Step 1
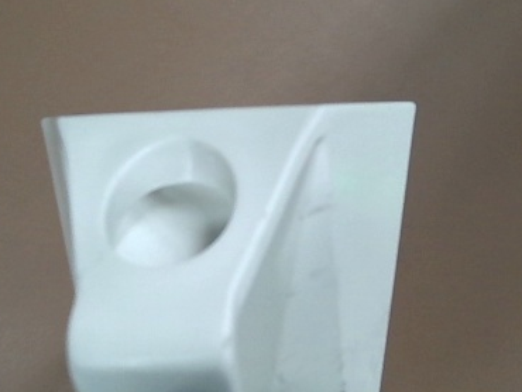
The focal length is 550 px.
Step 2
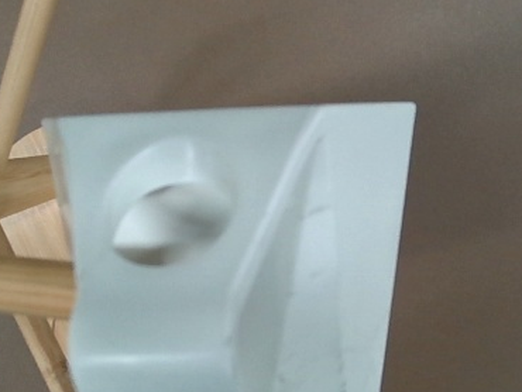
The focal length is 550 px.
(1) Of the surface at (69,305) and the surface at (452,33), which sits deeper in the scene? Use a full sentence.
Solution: Of the surface at (69,305) and the surface at (452,33), the more distant from the viewpoint is the surface at (452,33).
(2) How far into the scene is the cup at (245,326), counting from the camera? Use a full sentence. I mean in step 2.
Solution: The distance between the lens and the cup at (245,326) is 10.5 cm.
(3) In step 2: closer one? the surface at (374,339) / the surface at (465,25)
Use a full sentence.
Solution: Out of the surface at (374,339) and the surface at (465,25), closest to the camera is the surface at (374,339).
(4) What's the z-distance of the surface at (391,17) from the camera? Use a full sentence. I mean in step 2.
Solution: The distance from the camera to the surface at (391,17) is 36.1 cm.
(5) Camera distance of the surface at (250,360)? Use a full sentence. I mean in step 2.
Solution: Measured from the camera, the surface at (250,360) is 11.0 cm away.
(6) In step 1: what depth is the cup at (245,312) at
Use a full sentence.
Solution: The distance from the camera to the cup at (245,312) is 10.7 cm.
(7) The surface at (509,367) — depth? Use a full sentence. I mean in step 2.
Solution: The z-distance from the camera to the surface at (509,367) is 39.2 cm.
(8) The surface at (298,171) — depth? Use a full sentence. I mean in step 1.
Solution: The depth of the surface at (298,171) is 12.4 cm.
